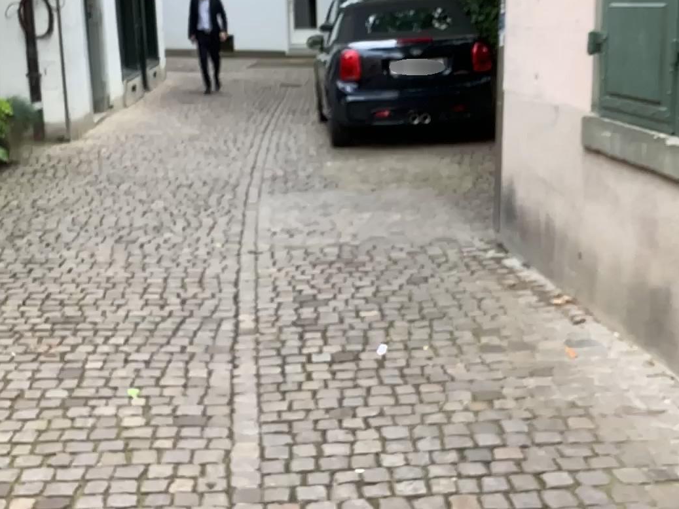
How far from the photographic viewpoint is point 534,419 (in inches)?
142

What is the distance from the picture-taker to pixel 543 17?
497 centimetres

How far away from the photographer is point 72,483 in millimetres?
3188

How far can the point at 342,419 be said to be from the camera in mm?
3660

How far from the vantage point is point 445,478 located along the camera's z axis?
3203 millimetres

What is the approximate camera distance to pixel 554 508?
3.00 m

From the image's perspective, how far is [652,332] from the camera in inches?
162

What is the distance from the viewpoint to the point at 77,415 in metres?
3.71

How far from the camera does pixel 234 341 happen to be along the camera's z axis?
178 inches
